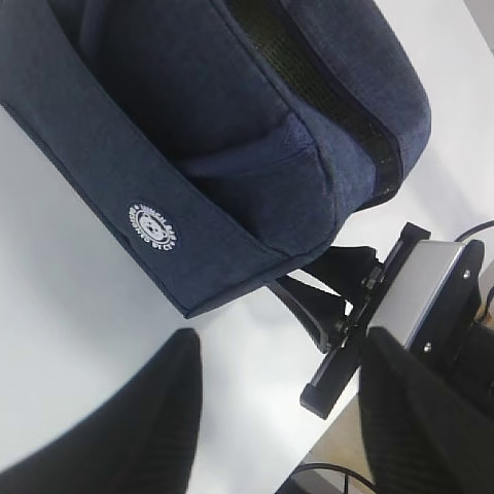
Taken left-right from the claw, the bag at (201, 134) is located 4 cm to the left.
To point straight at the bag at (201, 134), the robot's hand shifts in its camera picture up.
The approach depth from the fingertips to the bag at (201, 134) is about 15 cm.
